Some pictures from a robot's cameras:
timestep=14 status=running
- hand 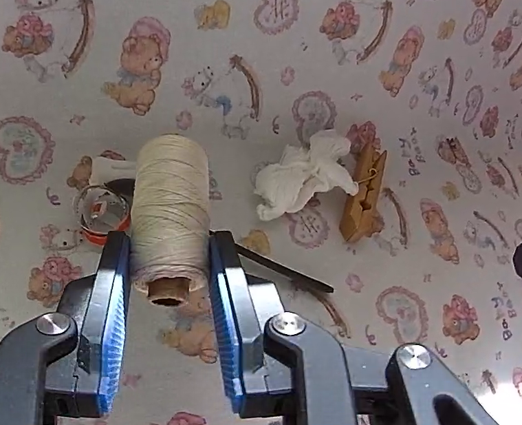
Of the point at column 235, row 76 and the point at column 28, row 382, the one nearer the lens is the point at column 28, row 382.
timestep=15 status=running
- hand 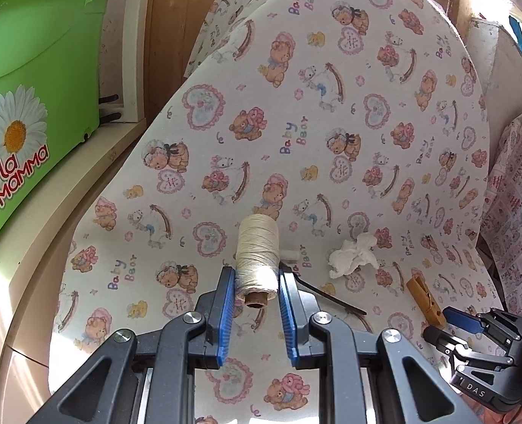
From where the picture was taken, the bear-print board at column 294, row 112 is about 8 in away.
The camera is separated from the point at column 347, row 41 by 6 in.
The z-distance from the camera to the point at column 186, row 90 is 6 in.
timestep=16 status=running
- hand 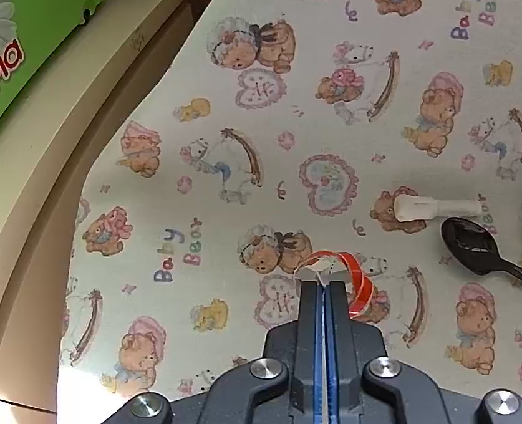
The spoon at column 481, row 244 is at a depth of 7 in.
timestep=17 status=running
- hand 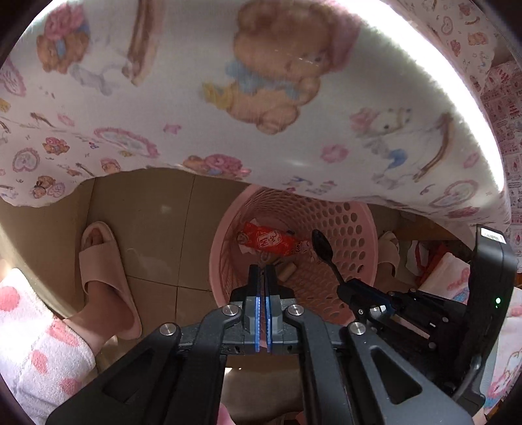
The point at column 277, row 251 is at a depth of 17 in.
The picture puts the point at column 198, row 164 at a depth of 3 in.
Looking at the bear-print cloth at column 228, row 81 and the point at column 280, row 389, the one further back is the point at column 280, row 389.
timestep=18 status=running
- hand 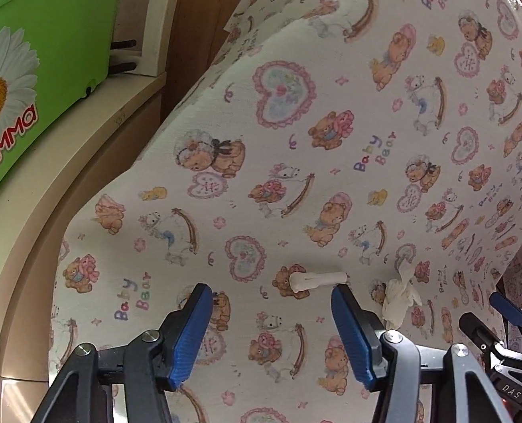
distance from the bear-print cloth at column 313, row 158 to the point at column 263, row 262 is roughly 4 in
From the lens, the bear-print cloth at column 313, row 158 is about 6 in away.
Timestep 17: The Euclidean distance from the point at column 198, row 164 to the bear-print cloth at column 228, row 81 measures 2 in.
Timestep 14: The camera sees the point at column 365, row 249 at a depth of 9 in.
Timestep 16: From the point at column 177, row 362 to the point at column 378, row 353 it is 5 in.
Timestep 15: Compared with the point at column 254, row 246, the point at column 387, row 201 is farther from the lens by 5 in.
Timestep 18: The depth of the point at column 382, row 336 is 3 in.
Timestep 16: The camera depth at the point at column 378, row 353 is 3 in.
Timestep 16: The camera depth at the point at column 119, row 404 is 6 in.
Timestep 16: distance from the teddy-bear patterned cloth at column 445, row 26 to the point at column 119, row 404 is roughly 10 in
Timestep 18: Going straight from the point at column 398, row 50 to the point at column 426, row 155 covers 4 in.
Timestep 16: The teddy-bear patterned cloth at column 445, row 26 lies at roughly 6 in from the camera.
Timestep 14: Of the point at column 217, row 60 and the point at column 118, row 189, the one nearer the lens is the point at column 118, row 189.
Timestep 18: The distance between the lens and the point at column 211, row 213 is 7 in.
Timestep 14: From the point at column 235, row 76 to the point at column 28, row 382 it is 7 in.
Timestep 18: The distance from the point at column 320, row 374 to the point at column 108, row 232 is 8 in.
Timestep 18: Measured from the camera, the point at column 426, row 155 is 6 in away.
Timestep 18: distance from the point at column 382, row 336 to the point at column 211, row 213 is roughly 5 in
